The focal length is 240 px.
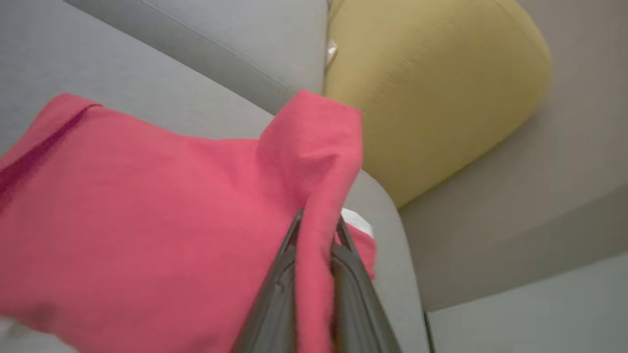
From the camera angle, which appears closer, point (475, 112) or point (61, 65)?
point (61, 65)

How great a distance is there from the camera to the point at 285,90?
513 mm

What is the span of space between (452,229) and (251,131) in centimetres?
47.3

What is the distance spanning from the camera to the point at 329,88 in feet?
2.127

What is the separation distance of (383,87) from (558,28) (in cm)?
46.1

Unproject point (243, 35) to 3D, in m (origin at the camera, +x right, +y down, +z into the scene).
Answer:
(-0.150, -0.341, 0.505)

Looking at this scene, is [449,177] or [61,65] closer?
[61,65]

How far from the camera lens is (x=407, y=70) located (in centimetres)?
40.9

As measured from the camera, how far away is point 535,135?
1.519 ft

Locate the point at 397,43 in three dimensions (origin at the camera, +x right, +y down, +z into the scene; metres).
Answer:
(0.152, -0.278, 0.435)

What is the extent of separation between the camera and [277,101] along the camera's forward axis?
0.508 metres

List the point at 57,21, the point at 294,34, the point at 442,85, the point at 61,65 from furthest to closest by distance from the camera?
the point at 294,34
the point at 442,85
the point at 57,21
the point at 61,65

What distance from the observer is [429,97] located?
42.2 centimetres

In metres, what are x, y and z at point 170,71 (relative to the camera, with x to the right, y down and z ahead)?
(-0.184, -0.159, 0.303)

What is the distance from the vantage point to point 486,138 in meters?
0.464

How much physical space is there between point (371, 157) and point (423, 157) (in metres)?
0.107

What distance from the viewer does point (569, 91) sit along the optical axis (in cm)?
43.7

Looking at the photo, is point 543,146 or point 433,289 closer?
point 543,146

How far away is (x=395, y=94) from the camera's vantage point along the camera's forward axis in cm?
43.3

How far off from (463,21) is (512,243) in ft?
1.265

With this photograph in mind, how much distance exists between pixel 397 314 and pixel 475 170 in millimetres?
418

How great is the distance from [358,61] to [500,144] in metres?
0.369

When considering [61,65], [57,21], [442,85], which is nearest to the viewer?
[61,65]
